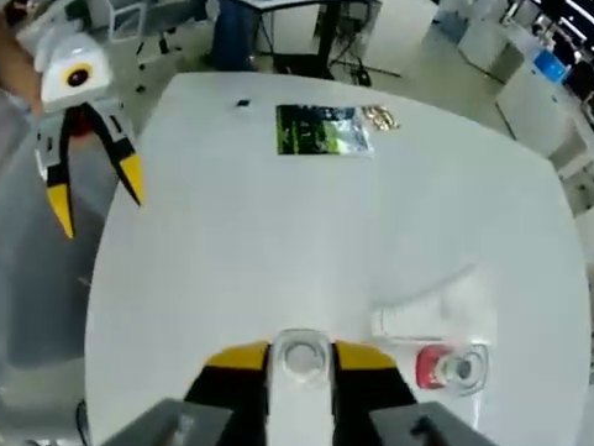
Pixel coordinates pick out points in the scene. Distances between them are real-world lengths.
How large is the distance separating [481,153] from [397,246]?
1.192 ft

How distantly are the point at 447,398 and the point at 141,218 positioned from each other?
19.97 inches

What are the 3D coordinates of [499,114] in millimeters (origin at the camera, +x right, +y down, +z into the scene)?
(2205, -1207, 1994)

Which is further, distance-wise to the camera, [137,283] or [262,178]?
[262,178]

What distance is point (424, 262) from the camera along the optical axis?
1.117 feet

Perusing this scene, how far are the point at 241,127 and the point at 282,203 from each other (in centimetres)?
15.4

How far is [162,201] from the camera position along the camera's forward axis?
0.328 m

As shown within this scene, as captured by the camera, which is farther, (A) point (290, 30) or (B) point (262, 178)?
(A) point (290, 30)

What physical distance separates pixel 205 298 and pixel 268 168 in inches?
7.87

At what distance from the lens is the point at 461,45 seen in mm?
2405

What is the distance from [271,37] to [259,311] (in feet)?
6.001

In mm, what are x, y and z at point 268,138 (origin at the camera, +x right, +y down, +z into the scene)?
(-45, -132, 392)

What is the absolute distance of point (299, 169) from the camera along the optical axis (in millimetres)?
374

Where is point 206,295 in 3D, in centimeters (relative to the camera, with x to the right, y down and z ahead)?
(-10.8, 8.7, 28.8)

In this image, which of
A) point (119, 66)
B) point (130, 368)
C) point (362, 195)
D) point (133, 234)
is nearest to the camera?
point (130, 368)

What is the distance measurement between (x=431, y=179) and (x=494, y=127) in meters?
2.365

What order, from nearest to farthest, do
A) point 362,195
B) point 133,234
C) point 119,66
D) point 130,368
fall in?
point 130,368 < point 133,234 < point 362,195 < point 119,66

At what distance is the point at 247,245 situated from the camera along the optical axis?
12.58 inches

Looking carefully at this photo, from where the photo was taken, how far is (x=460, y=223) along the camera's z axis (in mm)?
379

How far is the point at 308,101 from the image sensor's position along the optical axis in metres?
0.440

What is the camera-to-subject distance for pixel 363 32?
1.532m

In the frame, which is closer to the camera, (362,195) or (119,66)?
(362,195)

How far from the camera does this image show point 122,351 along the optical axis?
0.788 feet
